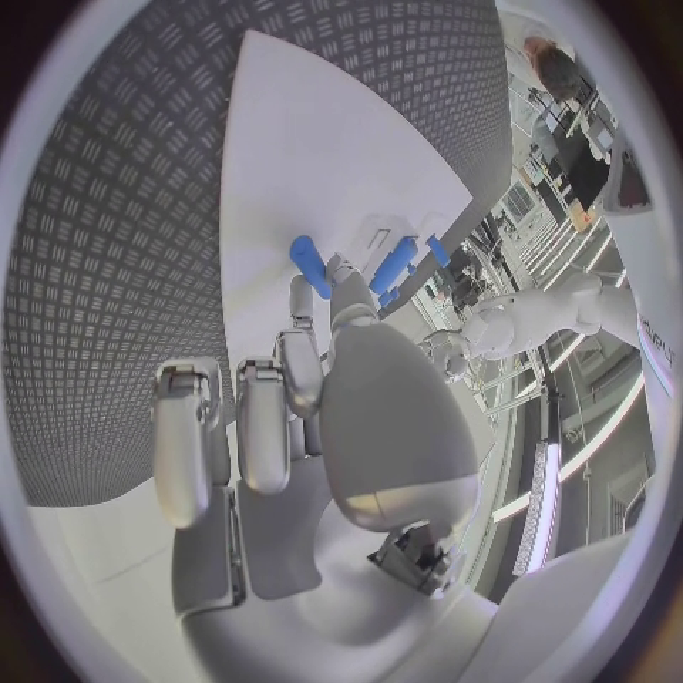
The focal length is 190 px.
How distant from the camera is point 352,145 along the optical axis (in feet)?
0.271

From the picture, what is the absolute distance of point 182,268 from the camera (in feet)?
0.254

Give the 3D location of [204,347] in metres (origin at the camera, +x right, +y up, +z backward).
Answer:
(-0.109, -0.005, -0.137)

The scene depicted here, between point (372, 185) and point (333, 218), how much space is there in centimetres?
3.4

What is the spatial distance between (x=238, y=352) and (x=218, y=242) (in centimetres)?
11.4

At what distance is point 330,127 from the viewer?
6.8cm

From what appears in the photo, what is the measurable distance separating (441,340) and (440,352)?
0.96 inches

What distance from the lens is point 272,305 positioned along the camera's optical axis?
0.510 ft

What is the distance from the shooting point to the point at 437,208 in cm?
20.4

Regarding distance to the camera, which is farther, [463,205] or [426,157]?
[463,205]

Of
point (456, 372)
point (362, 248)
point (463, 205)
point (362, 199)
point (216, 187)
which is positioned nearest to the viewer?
point (216, 187)

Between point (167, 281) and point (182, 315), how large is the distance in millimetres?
28

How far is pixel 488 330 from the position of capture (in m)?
0.335

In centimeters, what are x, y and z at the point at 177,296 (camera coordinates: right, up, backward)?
(-9.0, 2.0, -8.6)

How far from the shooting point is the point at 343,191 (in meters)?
0.105

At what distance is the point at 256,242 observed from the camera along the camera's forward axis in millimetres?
96
